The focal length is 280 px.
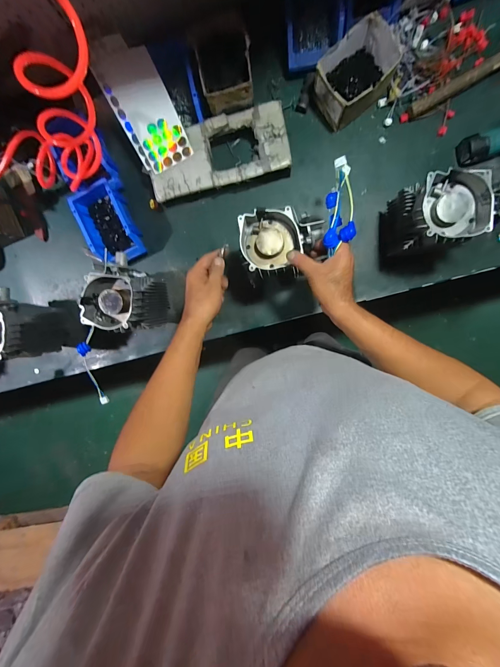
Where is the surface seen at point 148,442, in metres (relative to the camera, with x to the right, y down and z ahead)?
(-0.137, 0.147, 0.372)

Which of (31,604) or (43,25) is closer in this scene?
(31,604)

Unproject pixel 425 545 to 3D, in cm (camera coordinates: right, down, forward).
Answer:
(9.0, 10.8, 14.1)

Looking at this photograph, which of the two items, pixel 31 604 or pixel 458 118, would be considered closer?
pixel 31 604

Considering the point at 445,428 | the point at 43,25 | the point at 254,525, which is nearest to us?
the point at 254,525

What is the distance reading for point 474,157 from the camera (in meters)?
0.61

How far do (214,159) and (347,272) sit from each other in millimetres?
487

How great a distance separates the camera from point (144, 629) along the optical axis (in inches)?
6.00

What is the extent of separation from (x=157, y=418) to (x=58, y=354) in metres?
0.61

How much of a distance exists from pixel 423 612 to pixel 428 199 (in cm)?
59.3

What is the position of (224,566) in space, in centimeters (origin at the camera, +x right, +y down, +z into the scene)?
(-1.5, 13.7, 16.2)

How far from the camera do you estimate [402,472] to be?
0.18 m

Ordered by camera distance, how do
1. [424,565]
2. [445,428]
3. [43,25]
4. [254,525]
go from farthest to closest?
[43,25] > [445,428] > [254,525] > [424,565]

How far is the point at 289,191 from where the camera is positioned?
2.251 ft

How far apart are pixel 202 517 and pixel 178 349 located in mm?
267

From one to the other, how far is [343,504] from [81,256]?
900 millimetres

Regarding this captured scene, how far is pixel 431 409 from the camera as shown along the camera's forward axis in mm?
239

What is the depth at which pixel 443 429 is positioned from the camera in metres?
0.22

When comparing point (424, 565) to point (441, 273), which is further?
point (441, 273)

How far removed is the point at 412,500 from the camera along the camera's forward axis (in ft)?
0.54

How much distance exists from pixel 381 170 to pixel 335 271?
0.41 meters

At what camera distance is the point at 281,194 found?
0.69 meters

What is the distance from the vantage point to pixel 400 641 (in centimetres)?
12.4
